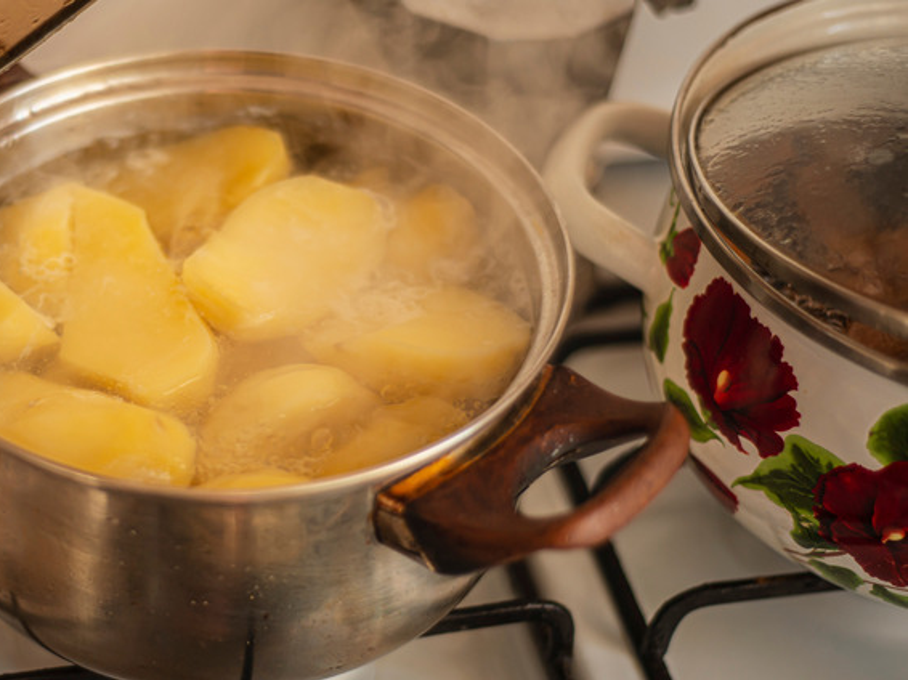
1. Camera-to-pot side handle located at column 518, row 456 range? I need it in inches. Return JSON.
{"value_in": 18.1}
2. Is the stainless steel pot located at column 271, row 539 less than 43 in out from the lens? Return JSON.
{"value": true}
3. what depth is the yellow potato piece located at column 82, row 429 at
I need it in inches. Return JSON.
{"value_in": 19.1}
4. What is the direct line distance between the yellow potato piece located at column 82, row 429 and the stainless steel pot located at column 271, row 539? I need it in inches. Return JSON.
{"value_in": 2.9}
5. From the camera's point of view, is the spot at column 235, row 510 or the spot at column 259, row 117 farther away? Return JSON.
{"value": "spot at column 259, row 117"}
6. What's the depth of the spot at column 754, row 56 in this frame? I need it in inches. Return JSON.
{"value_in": 22.1}
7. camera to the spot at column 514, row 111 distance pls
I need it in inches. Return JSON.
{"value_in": 27.5}
